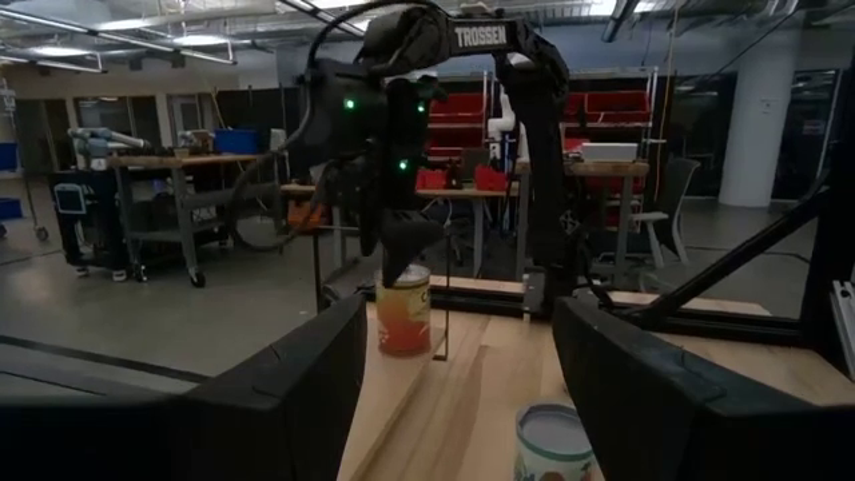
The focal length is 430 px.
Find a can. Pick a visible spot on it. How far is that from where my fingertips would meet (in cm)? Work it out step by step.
Where the fingertips would meet: pixel (470, 320), depth ≈ 11.0 cm
Can: pixel (405, 298), depth ≈ 50.9 cm
Ahead = object depth − fingertip depth = 50.9 − 11.0 = 39.9 cm
Right of the fingertips ≈ -3.9 cm
Down from the fingertips ≈ 4.4 cm
Distance = √(ahead² + right² + down²) = √(39.9² + (-3.9)² + 4.4²) = 40.3 cm
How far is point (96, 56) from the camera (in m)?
5.039
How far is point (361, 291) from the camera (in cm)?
82.0
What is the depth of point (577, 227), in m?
0.686
